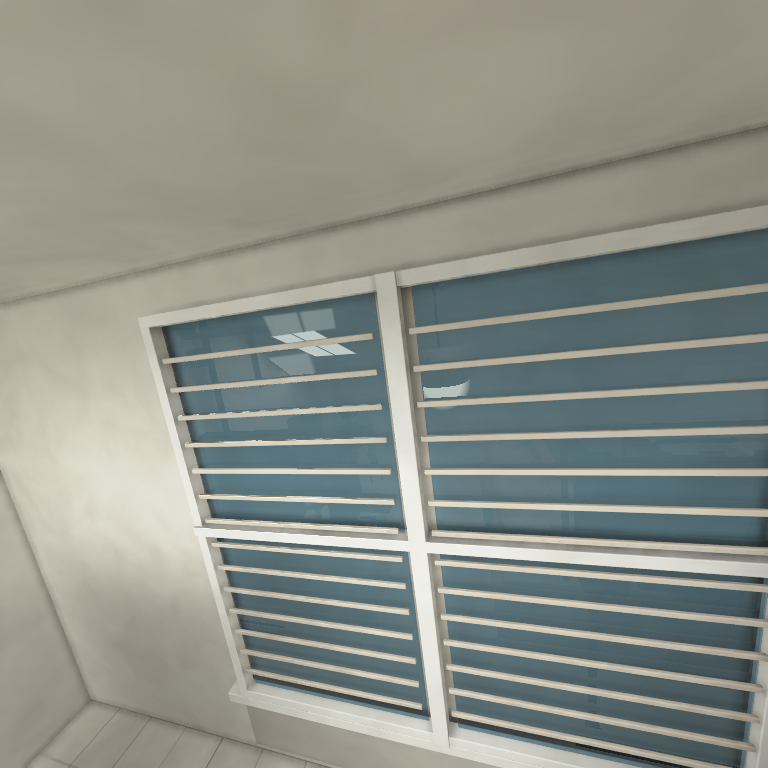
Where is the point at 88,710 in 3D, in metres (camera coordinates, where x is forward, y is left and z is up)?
(2.177, 2.131, -2.354)

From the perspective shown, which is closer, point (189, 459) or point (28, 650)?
point (189, 459)

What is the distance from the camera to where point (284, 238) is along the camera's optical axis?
3.714 ft

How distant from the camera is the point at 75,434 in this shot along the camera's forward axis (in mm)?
1657

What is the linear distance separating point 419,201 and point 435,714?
81.78 inches

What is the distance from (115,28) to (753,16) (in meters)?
0.860

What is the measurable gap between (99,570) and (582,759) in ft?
8.813

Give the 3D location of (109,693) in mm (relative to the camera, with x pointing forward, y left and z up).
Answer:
(2166, 1969, -2220)

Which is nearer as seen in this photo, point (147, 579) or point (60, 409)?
point (60, 409)

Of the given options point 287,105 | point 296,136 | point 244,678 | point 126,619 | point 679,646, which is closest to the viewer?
point 287,105

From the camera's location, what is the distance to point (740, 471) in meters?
0.876

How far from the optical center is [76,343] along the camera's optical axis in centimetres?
150.9

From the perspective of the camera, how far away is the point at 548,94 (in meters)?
0.547

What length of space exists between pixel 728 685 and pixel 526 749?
2.700 ft

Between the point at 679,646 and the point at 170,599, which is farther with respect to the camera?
the point at 170,599

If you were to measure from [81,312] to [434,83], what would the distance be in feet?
5.991

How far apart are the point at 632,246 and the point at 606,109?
354 millimetres

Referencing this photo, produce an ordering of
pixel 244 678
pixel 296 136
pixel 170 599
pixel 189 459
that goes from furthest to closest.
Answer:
pixel 170 599, pixel 244 678, pixel 189 459, pixel 296 136

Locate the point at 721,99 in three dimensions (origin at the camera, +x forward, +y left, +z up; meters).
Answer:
(0.629, -0.703, 0.593)

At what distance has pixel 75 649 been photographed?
2.151 metres

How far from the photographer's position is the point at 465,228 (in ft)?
3.207

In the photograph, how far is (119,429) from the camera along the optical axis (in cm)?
156.5

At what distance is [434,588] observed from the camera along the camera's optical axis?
130.2 centimetres
